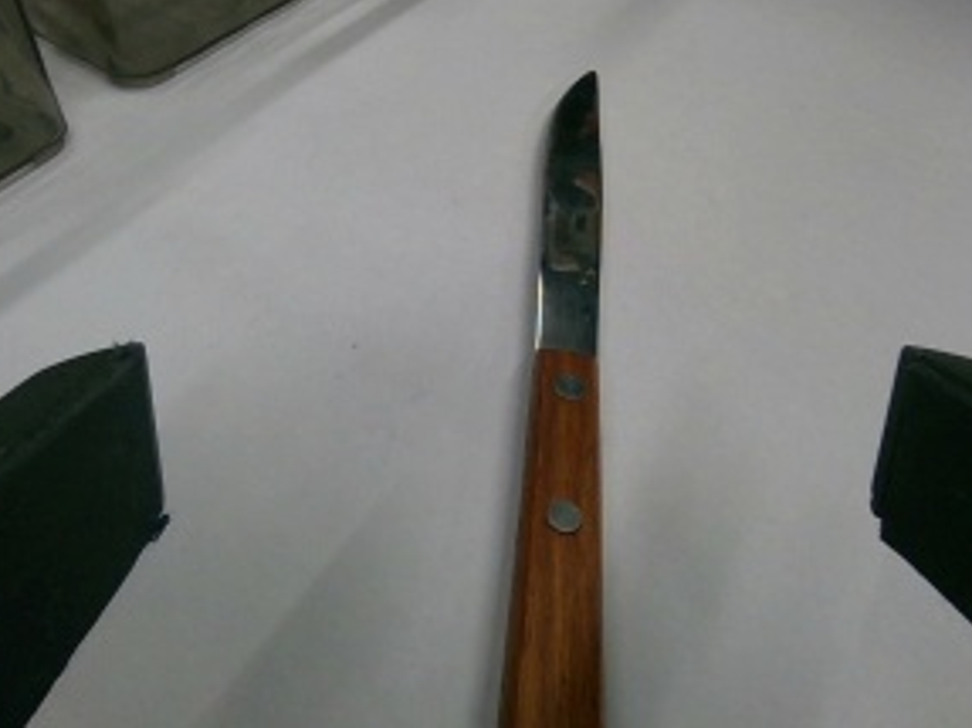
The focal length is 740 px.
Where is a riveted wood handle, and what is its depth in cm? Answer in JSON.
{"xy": [553, 695], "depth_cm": 10.5}
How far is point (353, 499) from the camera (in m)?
0.137
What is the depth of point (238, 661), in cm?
11.8
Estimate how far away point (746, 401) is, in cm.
15.8
